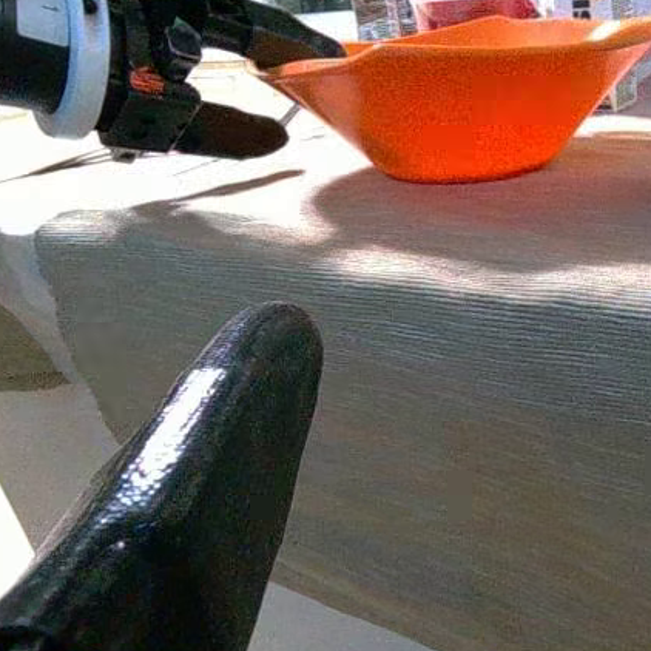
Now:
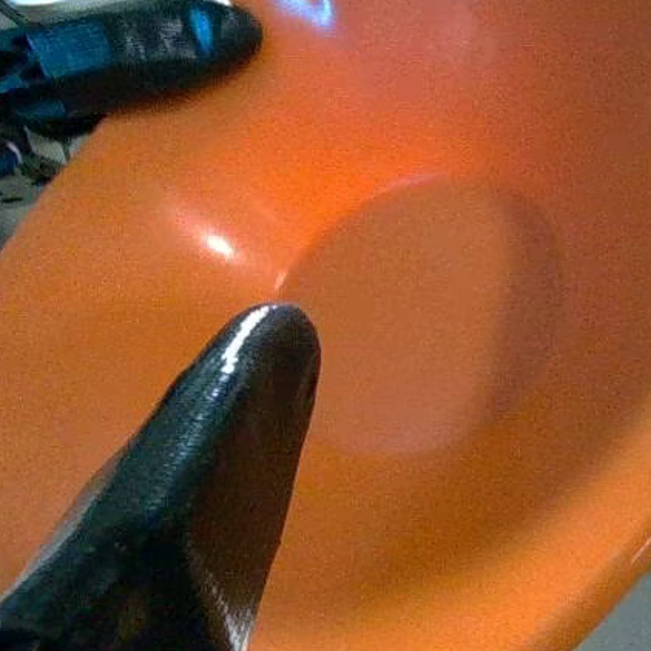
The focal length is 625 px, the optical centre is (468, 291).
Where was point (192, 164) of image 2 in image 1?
out of view
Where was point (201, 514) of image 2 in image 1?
on the gripper
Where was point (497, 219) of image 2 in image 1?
out of view
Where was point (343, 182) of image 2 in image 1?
out of view
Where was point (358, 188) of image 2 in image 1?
out of view
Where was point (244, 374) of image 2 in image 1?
on the gripper
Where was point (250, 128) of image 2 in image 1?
out of view
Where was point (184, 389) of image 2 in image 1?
on the gripper
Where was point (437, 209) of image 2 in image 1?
out of view
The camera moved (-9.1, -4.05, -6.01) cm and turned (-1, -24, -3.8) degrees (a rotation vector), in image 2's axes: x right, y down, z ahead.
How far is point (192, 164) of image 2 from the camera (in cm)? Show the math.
Same point in image 1: out of view, so can't triangulate
Depth ≈ 20.0 cm
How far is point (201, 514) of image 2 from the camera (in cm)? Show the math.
Same point in image 1: it moves with the camera, so can't triangulate
Depth ≈ 6.0 cm
